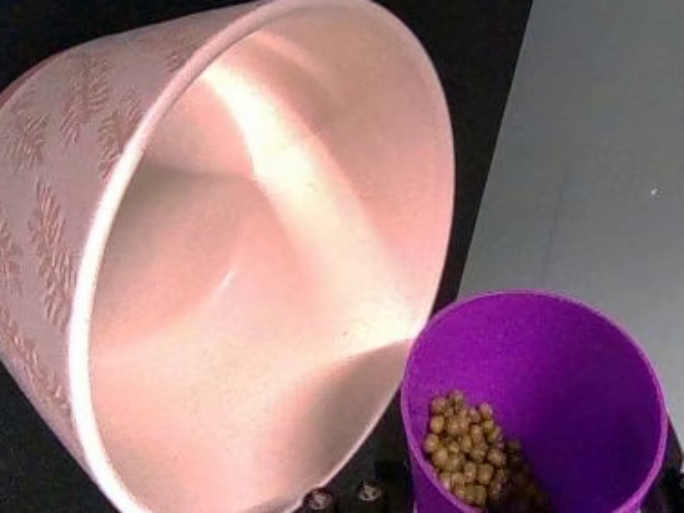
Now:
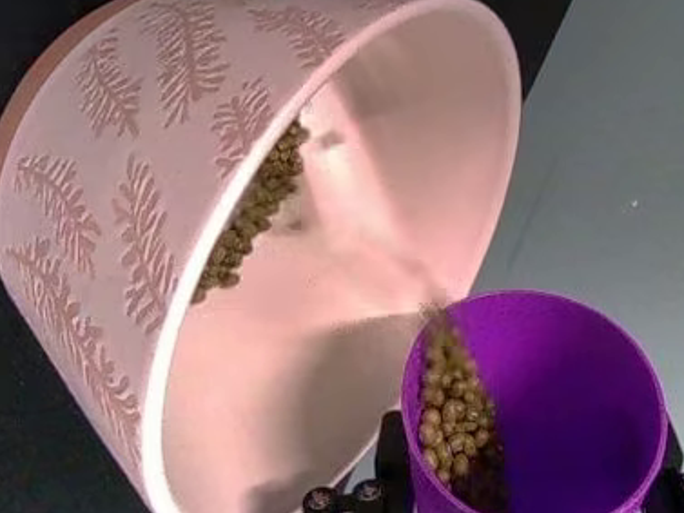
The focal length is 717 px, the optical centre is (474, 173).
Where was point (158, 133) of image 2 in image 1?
[58, 156]
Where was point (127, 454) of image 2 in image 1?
[77, 449]
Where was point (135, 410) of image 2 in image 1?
[67, 403]
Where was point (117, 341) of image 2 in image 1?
[44, 346]
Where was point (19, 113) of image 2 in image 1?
out of view
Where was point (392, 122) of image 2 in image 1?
[330, 131]
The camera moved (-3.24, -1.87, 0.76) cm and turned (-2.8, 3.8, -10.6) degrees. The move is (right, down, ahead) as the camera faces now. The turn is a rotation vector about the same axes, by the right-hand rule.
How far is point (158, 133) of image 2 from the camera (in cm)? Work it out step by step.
Same point in image 1: (58, 156)
Lens distortion: small
Corrected for the turn = (58, 156) rotated by (2.8, -3.8, 10.6) degrees = (4, 35)
Disparity in x = 4 − 158 = -154 px
Pixels from centre = 4 − 474 = -470 px
Depth = (focal length × move right − pixels from centre × move ahead) ÷ disparity = (717 × (-3.24) − (-470) × 0.76) ÷ (-154) = (-2323.08 − (-357.2)) ÷ (-154) = -1965.88 ÷ (-154) = 12.8 cm
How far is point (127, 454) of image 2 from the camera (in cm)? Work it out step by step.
Same point in image 1: (77, 449)
Lens distortion: small
Corrected for the turn = (77, 449) rotated by (2.8, -3.8, 10.6) degrees = (-23, 337)
Disparity in x = -23 − 127 = -150 px
Pixels from centre = -23 − 474 = -497 px
Depth = (focal length × move right − pixels from centre × move ahead) ÷ disparity = (717 × (-3.24) − (-497) × 0.76) ÷ (-150) = (-2323.08 − (-377.72)) ÷ (-150) = -1945.36 ÷ (-150) = 13.0 cm
